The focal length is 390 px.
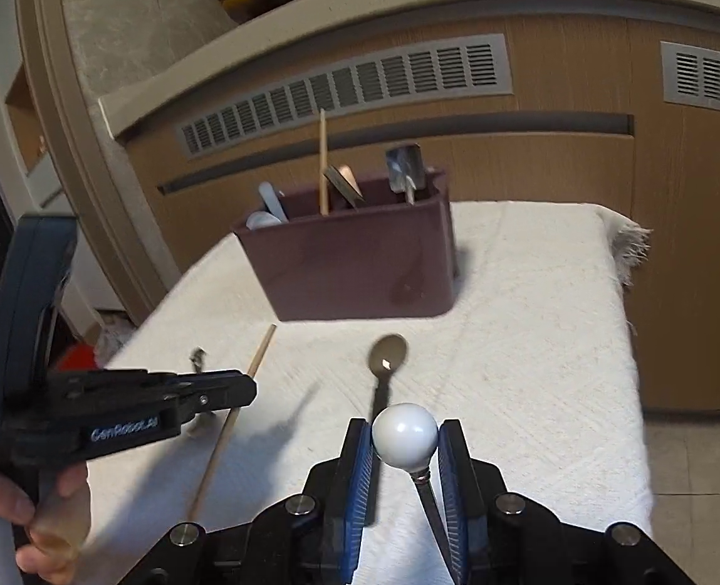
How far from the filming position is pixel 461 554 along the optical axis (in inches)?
2.59

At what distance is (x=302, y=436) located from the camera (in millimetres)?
258

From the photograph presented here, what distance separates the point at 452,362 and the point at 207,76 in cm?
58.2

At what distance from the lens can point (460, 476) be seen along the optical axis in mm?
85

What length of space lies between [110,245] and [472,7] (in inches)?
32.56

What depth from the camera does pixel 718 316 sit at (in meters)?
0.412

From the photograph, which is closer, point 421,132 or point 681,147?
point 681,147

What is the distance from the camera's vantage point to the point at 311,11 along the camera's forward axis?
0.412 meters

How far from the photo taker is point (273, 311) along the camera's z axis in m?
0.406

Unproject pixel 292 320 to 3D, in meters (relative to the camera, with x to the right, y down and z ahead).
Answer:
(-0.067, 0.027, 0.379)

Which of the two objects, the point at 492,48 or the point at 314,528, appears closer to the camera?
the point at 314,528

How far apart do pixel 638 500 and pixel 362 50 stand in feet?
1.817

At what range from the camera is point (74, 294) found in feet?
5.635

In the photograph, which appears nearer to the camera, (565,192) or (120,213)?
(565,192)

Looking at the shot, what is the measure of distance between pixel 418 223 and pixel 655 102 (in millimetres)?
358

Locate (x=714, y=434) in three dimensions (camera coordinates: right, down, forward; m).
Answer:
(0.770, 0.294, 0.531)

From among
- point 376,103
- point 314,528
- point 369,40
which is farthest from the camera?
point 376,103

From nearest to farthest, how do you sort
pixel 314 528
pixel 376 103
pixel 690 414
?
pixel 314 528, pixel 376 103, pixel 690 414

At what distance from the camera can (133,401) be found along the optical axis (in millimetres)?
178

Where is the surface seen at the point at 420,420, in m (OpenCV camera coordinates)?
(0.018, 0.039, 0.112)

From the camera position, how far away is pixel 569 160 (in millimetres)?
420

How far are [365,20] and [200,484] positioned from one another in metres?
0.538

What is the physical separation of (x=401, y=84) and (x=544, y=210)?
24.8 centimetres
